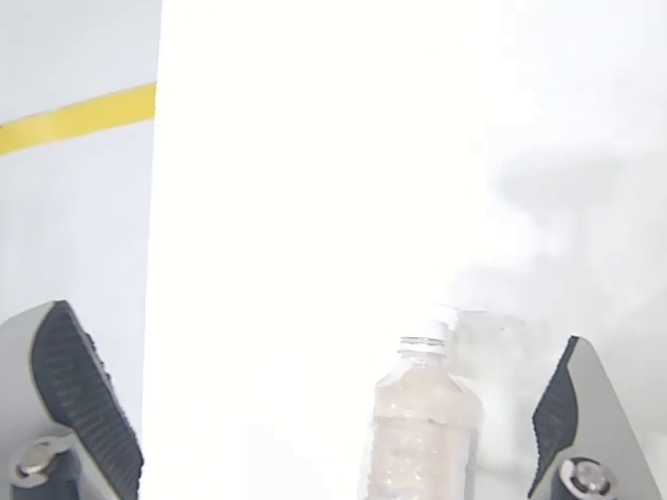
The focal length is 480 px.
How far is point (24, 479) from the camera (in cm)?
7.8
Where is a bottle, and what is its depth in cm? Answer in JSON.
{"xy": [427, 417], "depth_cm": 31.4}
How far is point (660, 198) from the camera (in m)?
0.295
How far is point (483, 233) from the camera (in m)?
0.326
